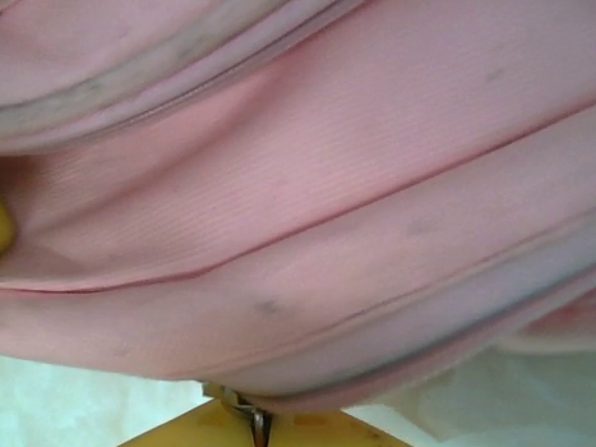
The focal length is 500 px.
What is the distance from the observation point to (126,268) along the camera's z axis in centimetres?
7.6

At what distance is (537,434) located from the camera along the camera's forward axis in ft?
0.433

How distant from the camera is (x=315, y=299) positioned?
7.3cm

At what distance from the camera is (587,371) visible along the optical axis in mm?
132

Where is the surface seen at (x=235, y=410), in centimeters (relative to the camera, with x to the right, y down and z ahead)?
(-1.0, 3.0, 8.1)

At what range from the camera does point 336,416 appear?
7.9cm

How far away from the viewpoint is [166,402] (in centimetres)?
15.3

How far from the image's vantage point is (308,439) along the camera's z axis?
2.85 inches

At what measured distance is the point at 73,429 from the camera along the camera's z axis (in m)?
0.158

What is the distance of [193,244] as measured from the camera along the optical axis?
0.245 feet
